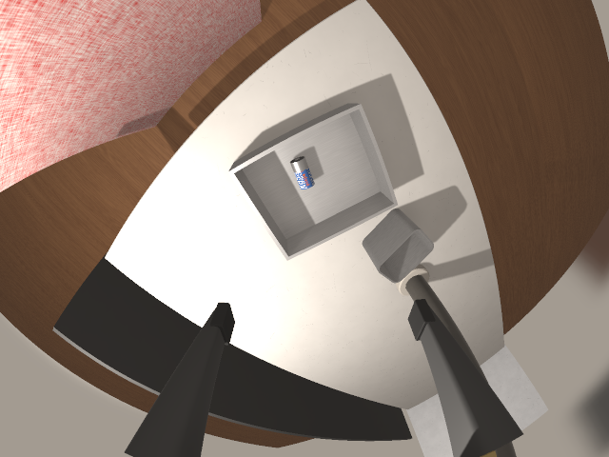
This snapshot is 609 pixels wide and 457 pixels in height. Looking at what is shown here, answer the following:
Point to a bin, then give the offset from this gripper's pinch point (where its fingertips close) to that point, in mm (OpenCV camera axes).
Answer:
(333, 171), offset (39, -150, 287)

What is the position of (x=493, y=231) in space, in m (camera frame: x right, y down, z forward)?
(1.668, 0.029, 1.757)

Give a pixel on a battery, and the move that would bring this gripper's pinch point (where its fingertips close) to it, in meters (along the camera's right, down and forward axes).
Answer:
(302,172), offset (-0.015, -0.140, 0.254)

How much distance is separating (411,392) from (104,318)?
54.36 inches

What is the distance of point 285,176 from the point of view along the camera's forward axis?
419 mm

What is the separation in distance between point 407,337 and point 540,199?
2.351 m

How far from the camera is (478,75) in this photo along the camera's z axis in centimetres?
111.8

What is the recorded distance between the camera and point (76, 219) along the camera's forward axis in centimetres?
120.9

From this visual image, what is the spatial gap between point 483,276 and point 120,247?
101.1cm

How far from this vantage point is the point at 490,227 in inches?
67.87

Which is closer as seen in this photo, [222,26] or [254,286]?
[254,286]

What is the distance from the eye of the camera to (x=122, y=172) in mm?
1147

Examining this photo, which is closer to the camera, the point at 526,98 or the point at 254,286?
the point at 254,286

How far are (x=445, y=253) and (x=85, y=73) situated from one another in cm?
95.1

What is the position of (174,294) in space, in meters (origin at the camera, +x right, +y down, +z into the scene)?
(-0.304, 0.155, 0.514)

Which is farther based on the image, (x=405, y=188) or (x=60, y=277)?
(x=60, y=277)

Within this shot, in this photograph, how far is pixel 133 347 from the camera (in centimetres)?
41.2

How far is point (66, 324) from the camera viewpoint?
301mm

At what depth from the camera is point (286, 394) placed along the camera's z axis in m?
0.696
